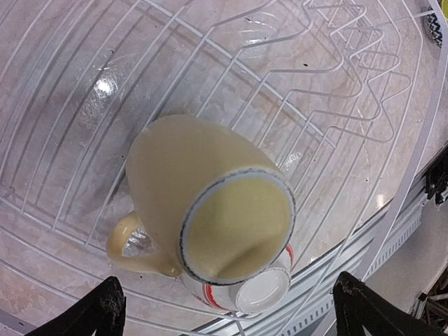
### How far must the end effector move forward until its tips are level with the mug at [253, 297] (mm)? Roughly is fine. Format: JSON
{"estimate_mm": 47}

### L/R offset to the mug at [253, 297] from the tips (mm)? Roughly is fine. Format: JSON Count right as positive.
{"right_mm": 20}

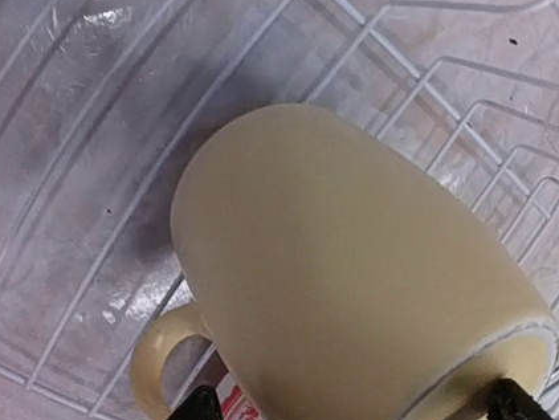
### How far must the end effector move forward until its tips are level with the mug (mm)? Roughly is fine. Format: JSON
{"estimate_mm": 7}

### L/R offset to the mug from the tips (mm)? Roughly is fine. Format: JSON Positive means right.
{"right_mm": 1}

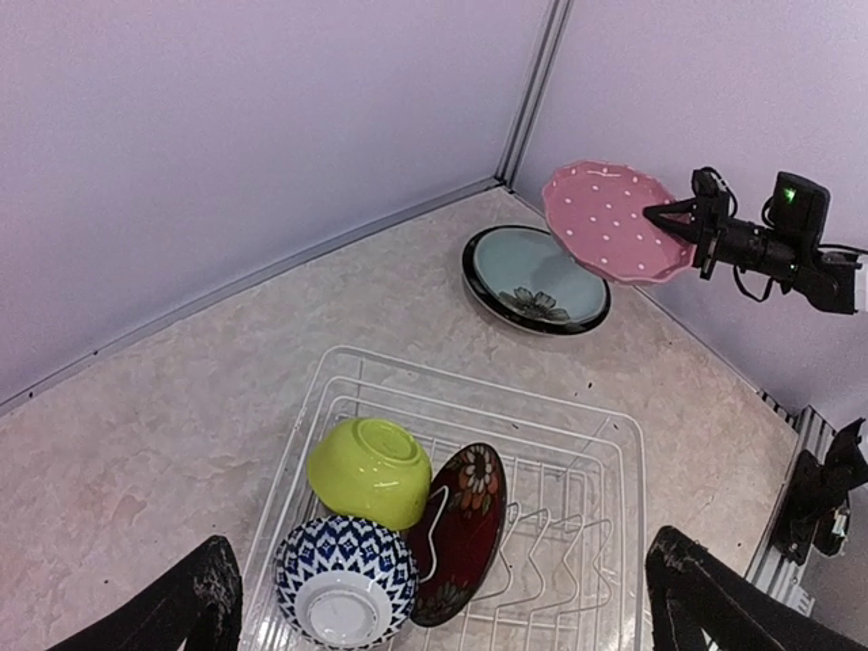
### How far must the end effector move forward until its tips are level with the lime green bowl at [369, 468] (mm)? Roughly is fine. Format: JSON
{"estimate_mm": 209}

### L/R offset to the blue-patterned bowl at [345, 573] from the tips (mm)? Roughly is fine. Format: JSON Use signs: + is right.
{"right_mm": -62}

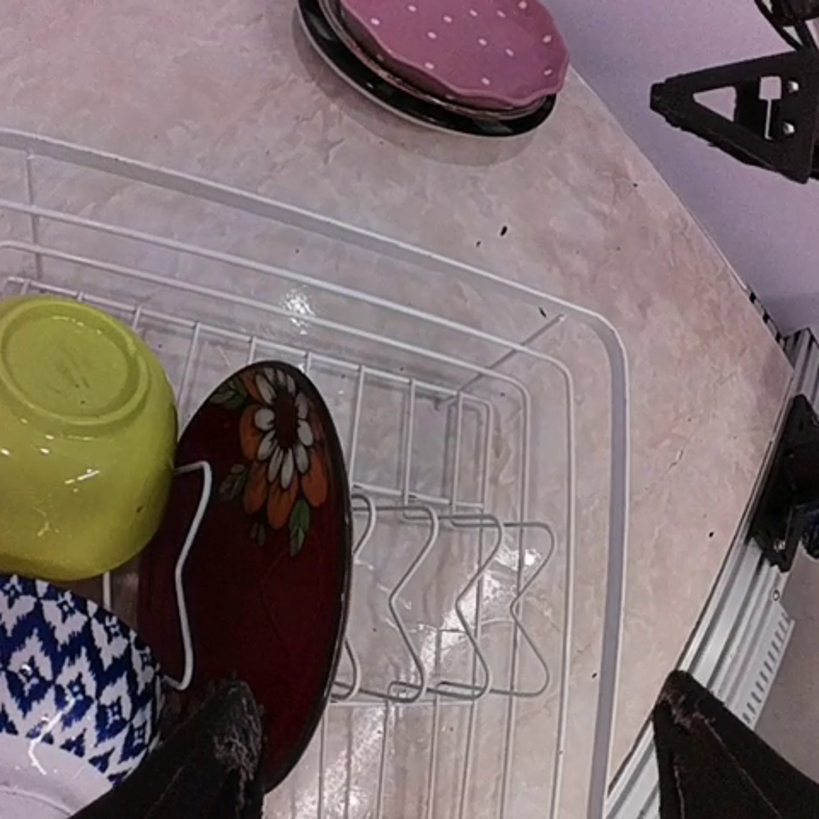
### How far must the end effector move forward until its tips are level with the lime green bowl at [43, 425] (mm)? Roughly is fine. Format: JSON
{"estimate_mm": 74}

### L/R offset to the black plate at [328, 43] from the tips (mm)? Roughly is fine. Format: JSON Count right as positive.
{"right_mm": -77}

